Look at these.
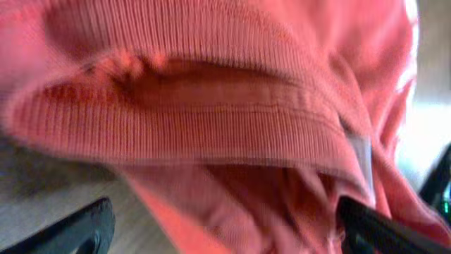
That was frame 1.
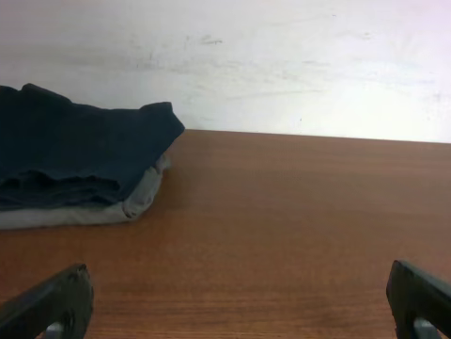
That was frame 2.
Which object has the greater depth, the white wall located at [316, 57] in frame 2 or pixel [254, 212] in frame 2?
Probably the white wall located at [316, 57] in frame 2.
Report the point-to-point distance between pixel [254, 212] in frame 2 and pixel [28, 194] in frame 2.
That's roughly 25.0 centimeters.
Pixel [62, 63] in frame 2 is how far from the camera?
56.9 centimeters from the camera.
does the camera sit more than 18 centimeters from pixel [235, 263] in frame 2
yes
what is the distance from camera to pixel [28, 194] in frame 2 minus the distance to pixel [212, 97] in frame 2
Depth difference is -27.0 centimeters.
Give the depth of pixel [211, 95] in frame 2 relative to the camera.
58.8 centimeters or so.
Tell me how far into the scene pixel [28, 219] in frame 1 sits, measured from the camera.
It's 9.3 centimeters away.
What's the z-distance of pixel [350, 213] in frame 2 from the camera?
I'd estimate 39.6 centimeters.
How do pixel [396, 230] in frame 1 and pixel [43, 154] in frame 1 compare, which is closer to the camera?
Pixel [396, 230] in frame 1 sits closer.
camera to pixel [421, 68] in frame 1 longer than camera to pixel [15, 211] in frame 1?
yes
